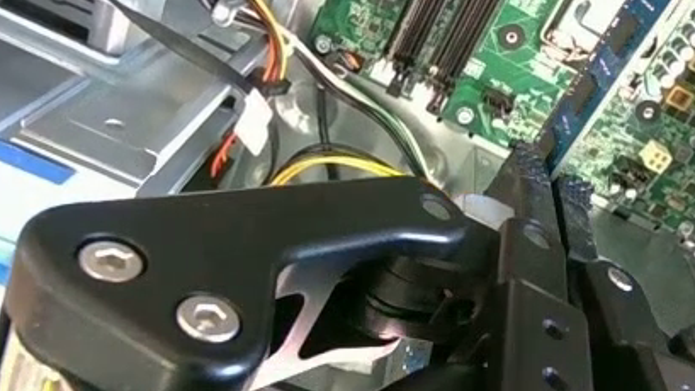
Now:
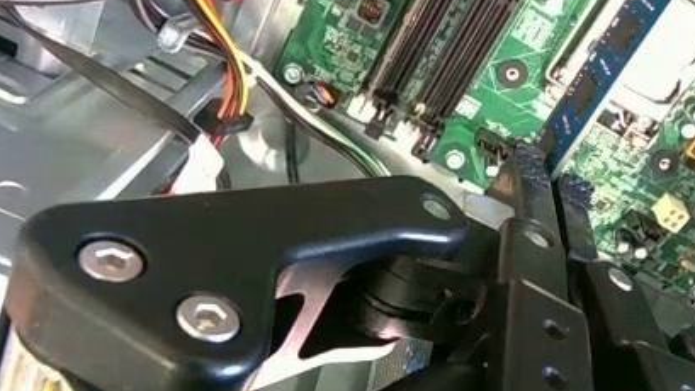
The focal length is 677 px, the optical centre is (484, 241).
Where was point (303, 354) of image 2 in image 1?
on the gripper
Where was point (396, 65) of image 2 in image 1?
[412, 33]
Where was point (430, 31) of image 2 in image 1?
[439, 2]
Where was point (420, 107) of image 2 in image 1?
[433, 69]
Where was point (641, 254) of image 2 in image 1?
[632, 194]
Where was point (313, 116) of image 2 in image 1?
[341, 81]
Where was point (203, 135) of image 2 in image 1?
[255, 91]
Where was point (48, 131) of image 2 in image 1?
[136, 84]
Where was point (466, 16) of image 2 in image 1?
out of view
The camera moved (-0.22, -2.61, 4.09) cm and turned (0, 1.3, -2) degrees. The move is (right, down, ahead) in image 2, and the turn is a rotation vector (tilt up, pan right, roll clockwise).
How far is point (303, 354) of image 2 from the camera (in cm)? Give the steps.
Same point in image 1: it moves with the camera, so can't triangulate
Estimated depth ≈ 9.9 cm
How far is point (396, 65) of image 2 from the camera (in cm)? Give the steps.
Same point in image 1: (412, 33)
Lens distortion: small
Without the rotation = (412, 33) rotated by (0, -1.3, 2) degrees = (404, 30)
Shift in y = 30 - 65 = -35 px
Pixels from centre = 30 - 241 = -211 px
Depth = (focal length · move down - pixels from centre · move ahead) / shift = (677 · (-2.61) - (-211) · 4.09) / (-35) = (-1766.97 - (-862.99)) / (-35) = -903.98 / (-35) = 25.8 cm
